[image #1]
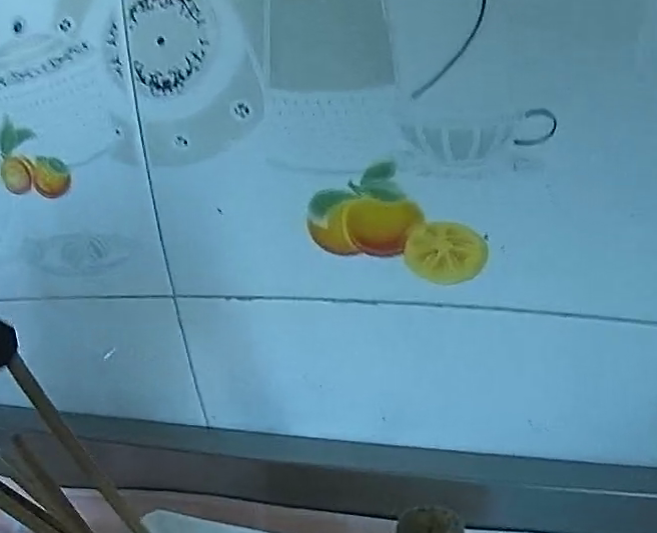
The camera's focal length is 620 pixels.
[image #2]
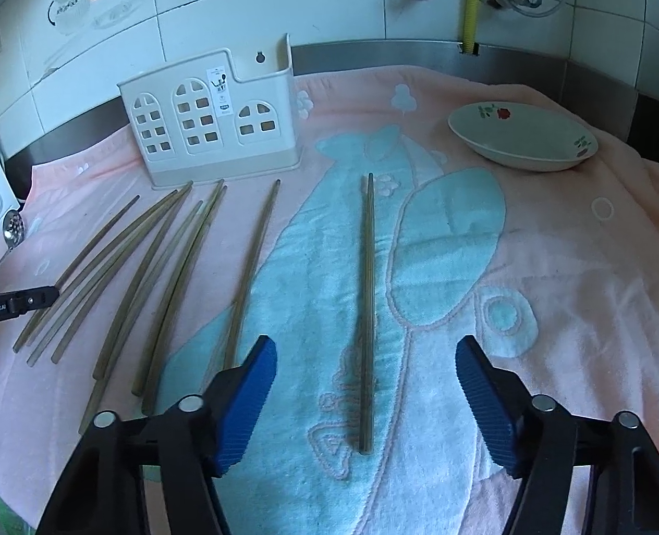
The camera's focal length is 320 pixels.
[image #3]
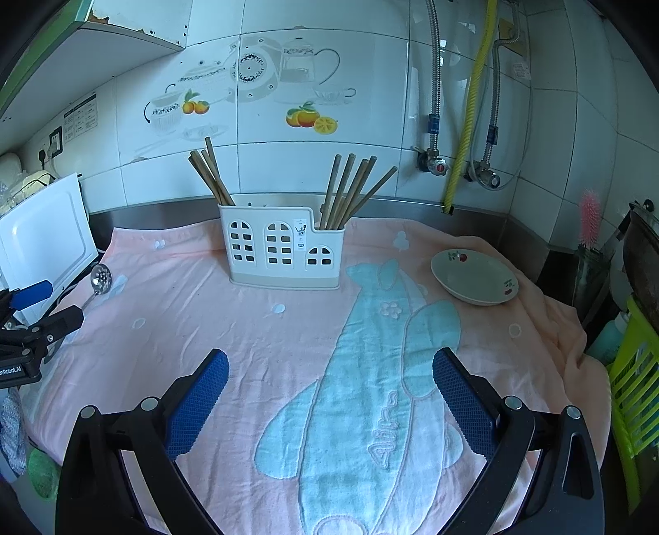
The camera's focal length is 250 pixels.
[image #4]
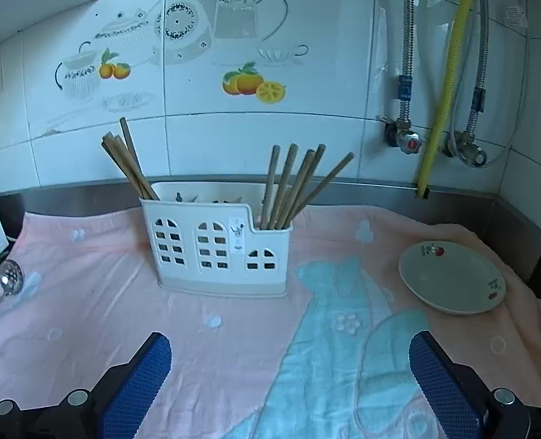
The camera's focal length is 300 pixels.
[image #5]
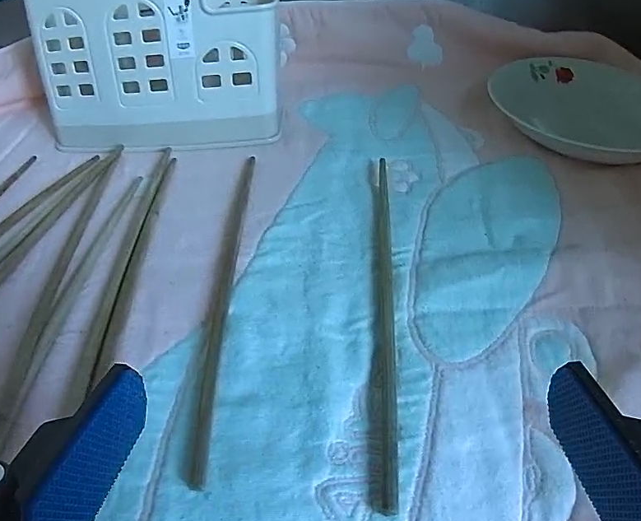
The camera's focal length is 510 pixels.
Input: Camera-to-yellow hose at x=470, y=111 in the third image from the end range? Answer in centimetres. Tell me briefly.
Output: Somewhere near 35.3 cm.
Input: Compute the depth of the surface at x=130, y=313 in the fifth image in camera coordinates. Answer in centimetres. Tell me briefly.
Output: Roughly 24.8 cm.
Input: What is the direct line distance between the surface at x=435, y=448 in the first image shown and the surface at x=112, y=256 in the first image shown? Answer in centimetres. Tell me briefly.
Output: Somewhere around 25.2 cm.
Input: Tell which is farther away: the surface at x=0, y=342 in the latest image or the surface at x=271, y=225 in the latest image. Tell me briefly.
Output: The surface at x=271, y=225 in the latest image is deeper.
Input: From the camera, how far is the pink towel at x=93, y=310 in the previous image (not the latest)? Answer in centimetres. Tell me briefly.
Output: Roughly 36.7 cm.
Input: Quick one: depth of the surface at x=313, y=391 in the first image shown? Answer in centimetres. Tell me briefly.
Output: Maybe 40.0 cm.
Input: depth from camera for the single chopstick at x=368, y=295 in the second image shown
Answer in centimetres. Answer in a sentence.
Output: The single chopstick at x=368, y=295 in the second image shown sits about 19.5 cm away.
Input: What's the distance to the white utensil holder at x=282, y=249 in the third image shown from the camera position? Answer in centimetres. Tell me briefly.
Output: Close to 37.9 cm.
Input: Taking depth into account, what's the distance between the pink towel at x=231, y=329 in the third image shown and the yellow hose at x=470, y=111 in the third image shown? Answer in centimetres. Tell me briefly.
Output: Roughly 56.9 cm.
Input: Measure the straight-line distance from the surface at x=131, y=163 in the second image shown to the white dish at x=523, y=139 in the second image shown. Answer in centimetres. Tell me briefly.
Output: 55.9 cm
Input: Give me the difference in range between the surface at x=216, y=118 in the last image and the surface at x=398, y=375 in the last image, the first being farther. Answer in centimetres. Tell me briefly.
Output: By about 13.5 cm.
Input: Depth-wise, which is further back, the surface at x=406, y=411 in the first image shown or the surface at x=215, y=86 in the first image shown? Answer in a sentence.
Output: The surface at x=406, y=411 in the first image shown is the farther one.
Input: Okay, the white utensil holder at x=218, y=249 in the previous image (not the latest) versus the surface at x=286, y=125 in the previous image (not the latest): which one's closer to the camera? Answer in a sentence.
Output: The white utensil holder at x=218, y=249 in the previous image (not the latest) is nearer the lens.
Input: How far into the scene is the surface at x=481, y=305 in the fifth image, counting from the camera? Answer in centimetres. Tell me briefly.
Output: 24.9 cm.
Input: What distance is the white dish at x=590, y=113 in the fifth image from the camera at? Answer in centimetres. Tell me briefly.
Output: It's about 39.0 cm away.
